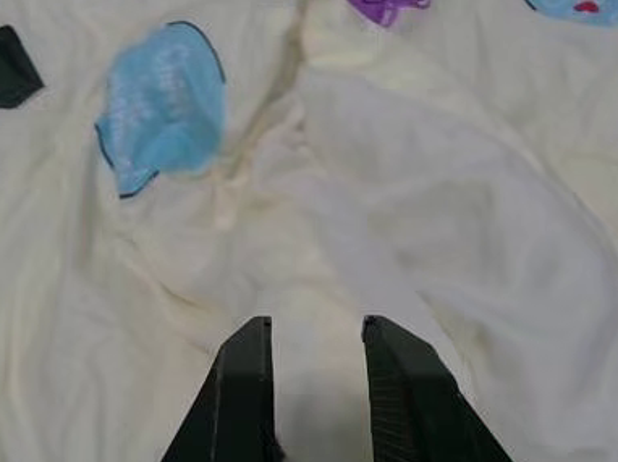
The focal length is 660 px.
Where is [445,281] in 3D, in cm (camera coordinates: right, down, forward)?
(3.5, 1.3, 17.1)

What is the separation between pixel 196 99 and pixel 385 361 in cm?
11.7

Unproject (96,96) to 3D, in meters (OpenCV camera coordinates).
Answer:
(-0.068, -0.043, 0.207)

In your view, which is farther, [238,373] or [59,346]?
[59,346]

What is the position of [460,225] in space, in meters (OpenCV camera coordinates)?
(0.040, -0.001, 0.177)

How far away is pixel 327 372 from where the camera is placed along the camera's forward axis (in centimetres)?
15.0

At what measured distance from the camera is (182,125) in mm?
191

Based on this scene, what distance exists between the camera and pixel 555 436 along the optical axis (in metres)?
0.141

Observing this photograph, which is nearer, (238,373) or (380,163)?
(238,373)

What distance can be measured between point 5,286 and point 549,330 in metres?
0.142

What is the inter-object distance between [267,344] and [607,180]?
0.618ft

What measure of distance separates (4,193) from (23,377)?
0.190 ft

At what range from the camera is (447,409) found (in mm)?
82

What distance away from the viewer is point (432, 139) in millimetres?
187

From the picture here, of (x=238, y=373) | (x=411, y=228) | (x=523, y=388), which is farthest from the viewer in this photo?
(x=411, y=228)

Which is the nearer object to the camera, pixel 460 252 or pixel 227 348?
pixel 227 348

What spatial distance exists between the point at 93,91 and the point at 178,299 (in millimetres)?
79

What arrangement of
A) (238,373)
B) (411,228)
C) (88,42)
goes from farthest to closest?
(88,42)
(411,228)
(238,373)

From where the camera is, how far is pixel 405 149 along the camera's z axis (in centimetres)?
18.9

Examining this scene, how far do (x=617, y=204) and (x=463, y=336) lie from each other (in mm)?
112

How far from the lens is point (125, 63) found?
0.198 meters

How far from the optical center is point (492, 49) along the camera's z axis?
0.269 metres

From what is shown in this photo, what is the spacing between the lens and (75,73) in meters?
0.252
